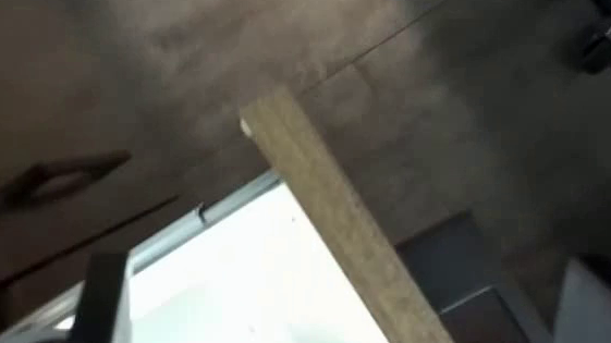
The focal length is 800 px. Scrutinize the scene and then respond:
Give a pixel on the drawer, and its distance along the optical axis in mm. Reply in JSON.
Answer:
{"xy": [379, 270], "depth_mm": 285}

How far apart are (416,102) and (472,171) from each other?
0.383 feet

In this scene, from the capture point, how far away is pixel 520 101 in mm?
1090

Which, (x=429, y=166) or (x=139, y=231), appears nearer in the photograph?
(x=139, y=231)

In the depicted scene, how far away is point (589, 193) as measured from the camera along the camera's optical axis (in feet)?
3.592

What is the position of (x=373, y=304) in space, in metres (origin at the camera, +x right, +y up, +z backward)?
(0.023, -0.047, -0.288)

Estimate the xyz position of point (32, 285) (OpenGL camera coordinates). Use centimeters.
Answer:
(-17.8, -7.5, -50.0)

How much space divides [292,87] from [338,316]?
0.788 m

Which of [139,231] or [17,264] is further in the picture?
[139,231]

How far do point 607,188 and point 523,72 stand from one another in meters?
0.184

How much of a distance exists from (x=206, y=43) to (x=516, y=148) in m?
0.436

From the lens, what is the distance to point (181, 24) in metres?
1.104

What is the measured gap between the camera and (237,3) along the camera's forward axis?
1099 mm

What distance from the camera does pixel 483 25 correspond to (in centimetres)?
108.5

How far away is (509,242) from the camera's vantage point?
1106mm

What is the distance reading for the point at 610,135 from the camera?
3.567 ft

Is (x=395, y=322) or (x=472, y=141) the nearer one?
(x=395, y=322)

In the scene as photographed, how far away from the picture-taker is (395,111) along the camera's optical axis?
3.607 ft
